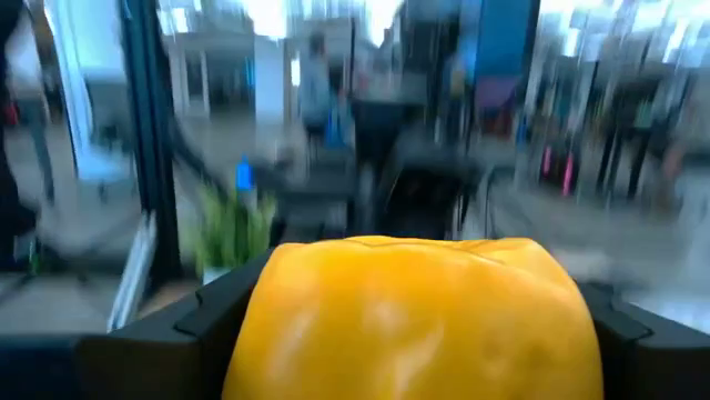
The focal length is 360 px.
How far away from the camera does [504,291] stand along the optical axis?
0.064m

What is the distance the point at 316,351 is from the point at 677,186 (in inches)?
188.68

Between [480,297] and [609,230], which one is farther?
[609,230]

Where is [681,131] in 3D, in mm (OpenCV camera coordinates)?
(3192, -691, 3513)

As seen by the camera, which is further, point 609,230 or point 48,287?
point 609,230

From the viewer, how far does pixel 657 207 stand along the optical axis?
12.160 ft

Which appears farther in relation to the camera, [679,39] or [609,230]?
[679,39]

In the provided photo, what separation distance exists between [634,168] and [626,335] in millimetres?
4679

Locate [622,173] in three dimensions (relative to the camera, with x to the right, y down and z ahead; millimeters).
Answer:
(2820, -300, 3784)

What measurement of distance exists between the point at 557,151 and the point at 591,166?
375 mm

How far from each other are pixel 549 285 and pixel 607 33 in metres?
4.521

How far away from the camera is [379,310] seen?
0.063m

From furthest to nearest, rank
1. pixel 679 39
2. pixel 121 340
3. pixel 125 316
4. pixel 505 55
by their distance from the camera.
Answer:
pixel 679 39 → pixel 505 55 → pixel 125 316 → pixel 121 340

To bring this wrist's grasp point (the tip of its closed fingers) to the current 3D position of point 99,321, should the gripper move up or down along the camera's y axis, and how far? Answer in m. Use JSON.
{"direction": "down", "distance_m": 0.131}

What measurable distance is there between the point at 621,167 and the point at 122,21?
14.898ft

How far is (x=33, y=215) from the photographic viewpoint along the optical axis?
0.537 metres

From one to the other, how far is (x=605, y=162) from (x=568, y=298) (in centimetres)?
458.1

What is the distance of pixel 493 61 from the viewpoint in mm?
786

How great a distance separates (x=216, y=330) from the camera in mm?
64

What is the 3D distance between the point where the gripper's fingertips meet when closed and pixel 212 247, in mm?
366

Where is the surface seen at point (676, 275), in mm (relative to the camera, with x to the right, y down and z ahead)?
(2171, 492, 2430)

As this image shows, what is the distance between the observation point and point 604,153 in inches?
149.15

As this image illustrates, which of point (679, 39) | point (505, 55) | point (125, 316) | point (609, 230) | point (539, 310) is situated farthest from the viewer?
point (679, 39)

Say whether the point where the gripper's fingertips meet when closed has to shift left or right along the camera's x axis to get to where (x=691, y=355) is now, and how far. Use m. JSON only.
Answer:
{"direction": "right", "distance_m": 0.037}

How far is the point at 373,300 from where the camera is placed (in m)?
0.064

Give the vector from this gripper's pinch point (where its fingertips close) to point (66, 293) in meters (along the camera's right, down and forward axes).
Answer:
(-0.418, 0.110, 0.394)

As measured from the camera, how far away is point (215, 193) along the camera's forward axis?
0.447 meters
